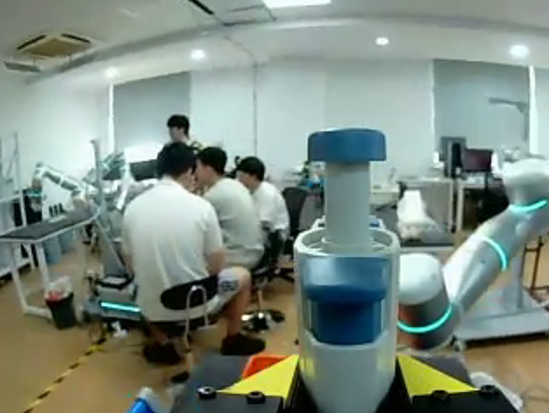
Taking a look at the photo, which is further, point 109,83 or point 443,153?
point 109,83

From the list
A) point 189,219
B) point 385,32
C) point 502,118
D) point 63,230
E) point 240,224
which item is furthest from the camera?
point 502,118

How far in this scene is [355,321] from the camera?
0.247 feet

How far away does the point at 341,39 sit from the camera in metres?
4.194

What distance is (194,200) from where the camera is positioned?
1.750 meters

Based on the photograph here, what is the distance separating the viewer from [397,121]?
516.9 centimetres

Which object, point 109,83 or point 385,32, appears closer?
point 385,32

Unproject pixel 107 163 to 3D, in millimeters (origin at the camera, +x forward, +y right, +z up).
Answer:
(3357, -1645, 417)

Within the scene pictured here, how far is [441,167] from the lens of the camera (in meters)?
5.113

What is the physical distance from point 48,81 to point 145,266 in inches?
175.52

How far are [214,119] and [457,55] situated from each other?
12.441ft

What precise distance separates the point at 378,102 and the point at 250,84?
1.961m

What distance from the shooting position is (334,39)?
420.2 centimetres

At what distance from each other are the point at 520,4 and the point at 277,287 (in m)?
3.569

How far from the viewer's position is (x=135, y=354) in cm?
229.6

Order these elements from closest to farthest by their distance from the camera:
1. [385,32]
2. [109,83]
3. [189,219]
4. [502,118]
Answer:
[189,219]
[385,32]
[502,118]
[109,83]

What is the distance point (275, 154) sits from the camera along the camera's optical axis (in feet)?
18.175

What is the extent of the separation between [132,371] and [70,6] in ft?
9.390

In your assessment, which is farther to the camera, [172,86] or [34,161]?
[172,86]

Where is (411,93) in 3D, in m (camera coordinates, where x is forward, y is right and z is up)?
(5.068, 1.984, 1.703)

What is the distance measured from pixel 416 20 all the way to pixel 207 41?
2337mm

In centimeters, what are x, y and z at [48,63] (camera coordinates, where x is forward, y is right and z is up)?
(396.9, -306.5, 184.0)

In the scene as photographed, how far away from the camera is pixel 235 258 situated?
2.535 m
